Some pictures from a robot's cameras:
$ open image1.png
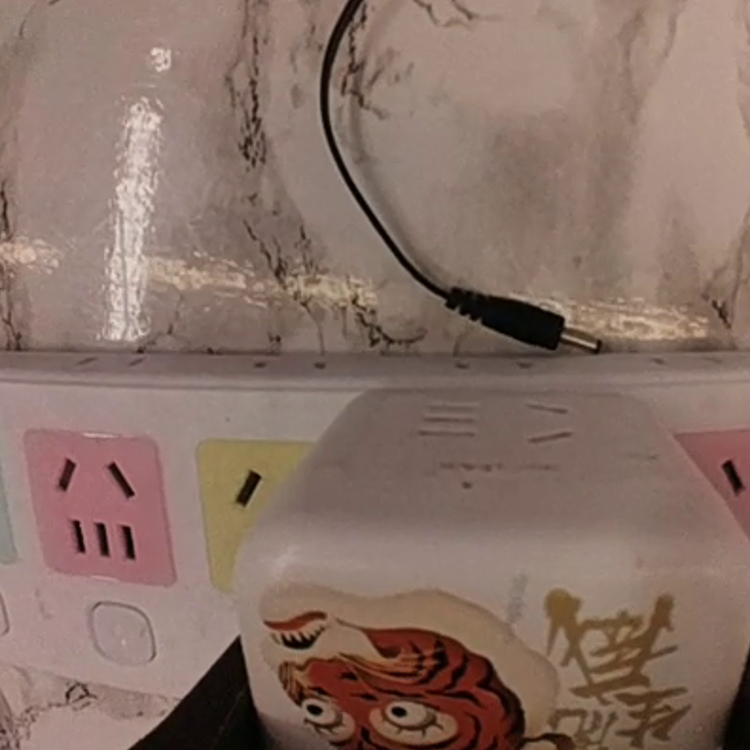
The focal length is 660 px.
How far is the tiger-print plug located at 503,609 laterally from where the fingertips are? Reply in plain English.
For the tiger-print plug located at 503,609: 2 millimeters right.
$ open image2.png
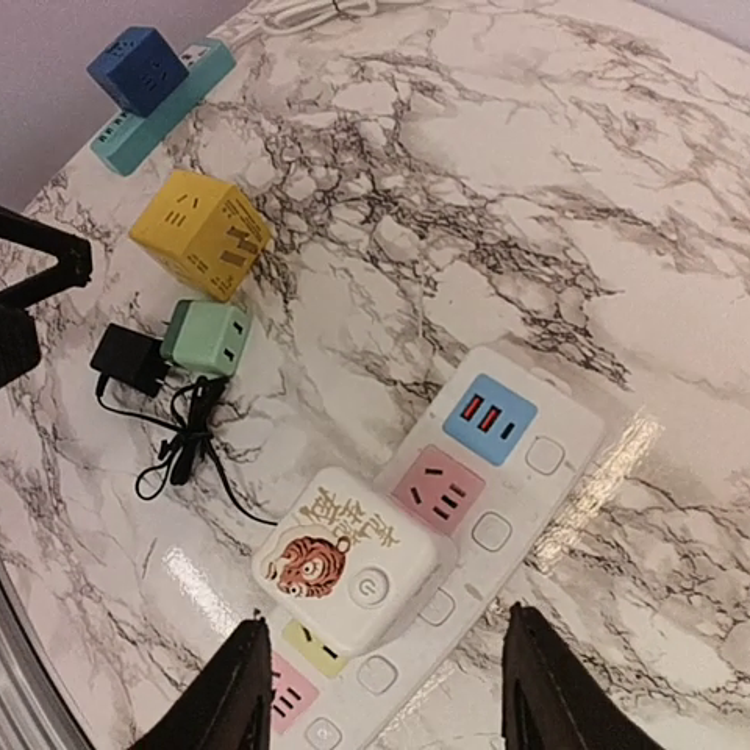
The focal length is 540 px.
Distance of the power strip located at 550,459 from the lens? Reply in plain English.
232 millimeters from the camera.
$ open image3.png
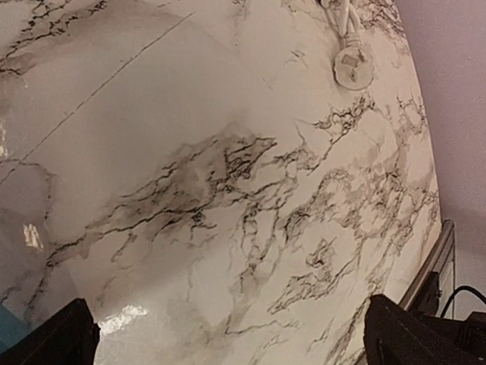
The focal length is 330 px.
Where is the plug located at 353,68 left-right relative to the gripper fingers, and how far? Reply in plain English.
92 millimeters right or so.
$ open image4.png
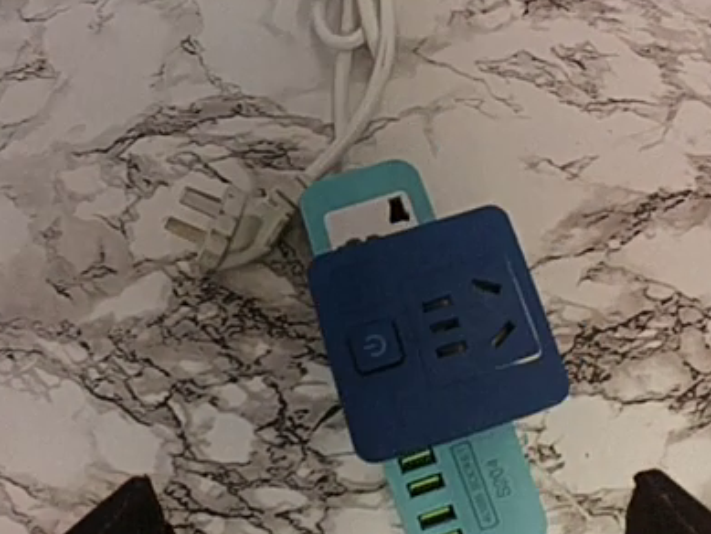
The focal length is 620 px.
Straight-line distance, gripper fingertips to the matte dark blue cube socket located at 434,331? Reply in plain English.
Looks like 69 millimeters.
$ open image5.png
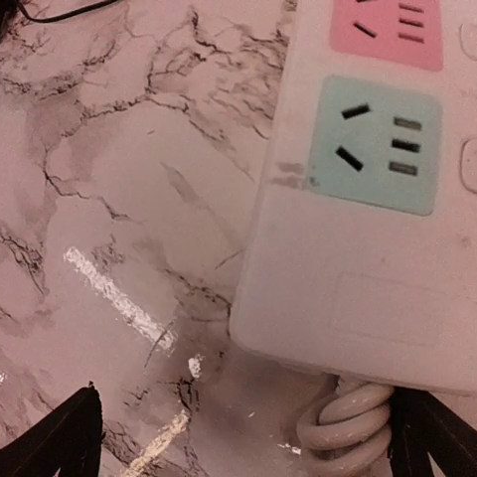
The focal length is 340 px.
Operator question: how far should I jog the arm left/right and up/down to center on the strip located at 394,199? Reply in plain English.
37 millimeters right and 62 millimeters up, roughly.
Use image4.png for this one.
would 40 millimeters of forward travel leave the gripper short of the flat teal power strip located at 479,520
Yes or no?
yes
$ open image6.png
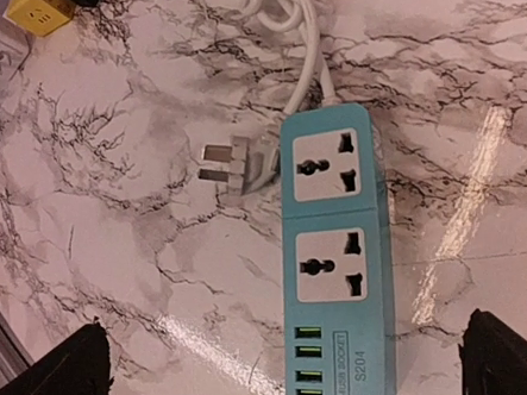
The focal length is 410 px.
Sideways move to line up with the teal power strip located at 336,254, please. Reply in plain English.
That's 26 millimeters right.
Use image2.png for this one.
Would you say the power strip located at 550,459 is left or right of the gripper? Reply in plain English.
I'm going with right.
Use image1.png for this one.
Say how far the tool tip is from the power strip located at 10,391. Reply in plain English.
The fingertips are 97 millimeters from the power strip located at 10,391.
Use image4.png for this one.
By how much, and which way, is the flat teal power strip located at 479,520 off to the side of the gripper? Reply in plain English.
For the flat teal power strip located at 479,520: 30 millimeters right.
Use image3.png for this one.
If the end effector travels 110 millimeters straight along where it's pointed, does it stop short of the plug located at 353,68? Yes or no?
yes
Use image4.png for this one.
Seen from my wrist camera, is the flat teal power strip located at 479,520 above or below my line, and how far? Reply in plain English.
Approximately 97 millimeters down.
